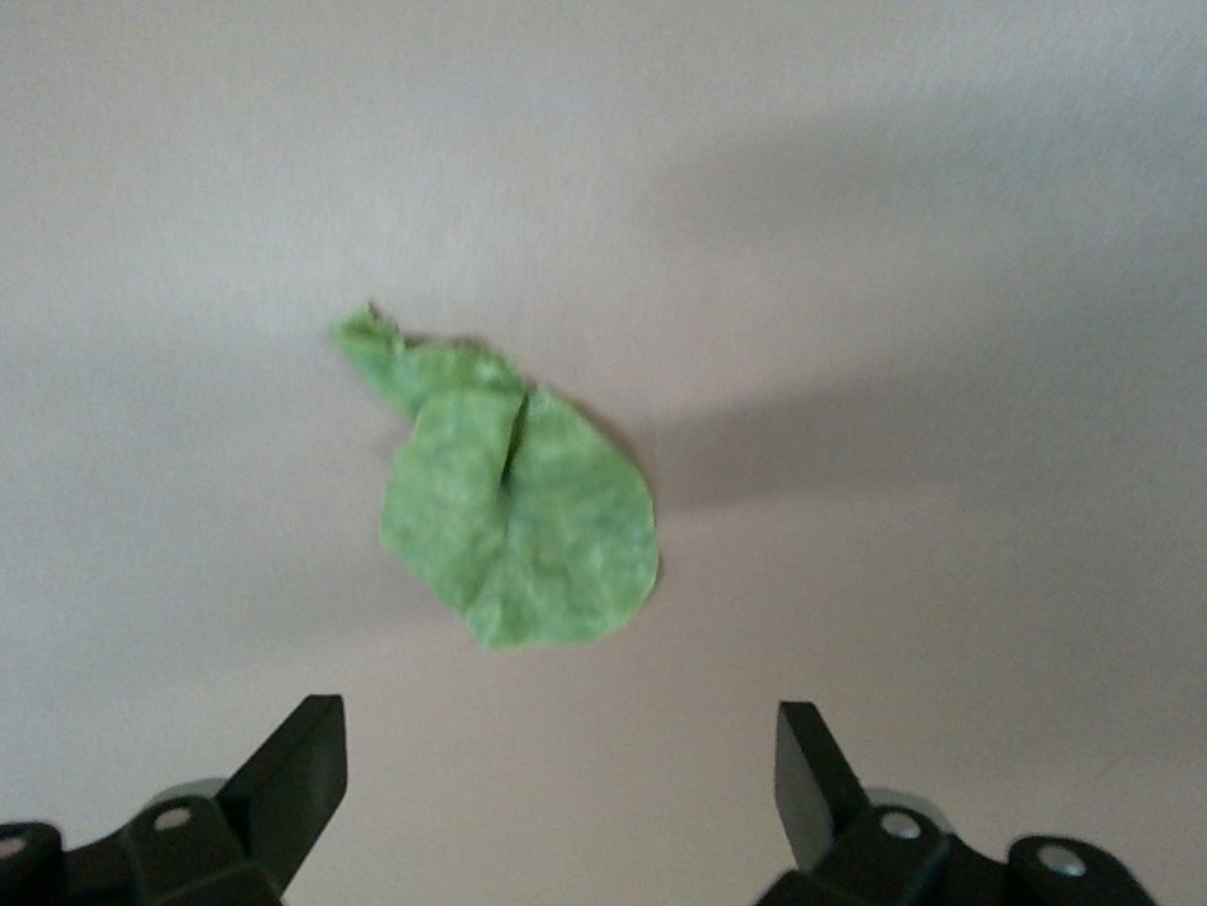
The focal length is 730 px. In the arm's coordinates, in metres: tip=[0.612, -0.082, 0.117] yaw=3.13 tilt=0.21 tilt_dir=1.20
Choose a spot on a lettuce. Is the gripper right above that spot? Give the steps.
Lettuce: at (510, 495)
Where the gripper would land: (605, 535)
Offset right in the image ≈ -0.035 m
Offset up in the image ≈ 0.018 m
Image right, in the arm's axes = (cos(yaw), sin(yaw)) = (cos(3.13), sin(3.13)) = (-1.000, 0.012)
Image up, in the arm's axes = (-sin(yaw), cos(yaw)) = (-0.012, -1.000)
Move = offset right · image right + offset up · image up = -0.035 · (-1.000, 0.012) + 0.018 · (-0.012, -1.000) = (0.035, -0.018) m
Target = tip + move = (0.612, -0.082) + (0.035, -0.018) = (0.647, -0.100) m
Length of the move = √(0.035² + (-0.018)²) = 0.039 m
Lined up (within 0.02 m)? 0.039 ≥ 0.02, so no
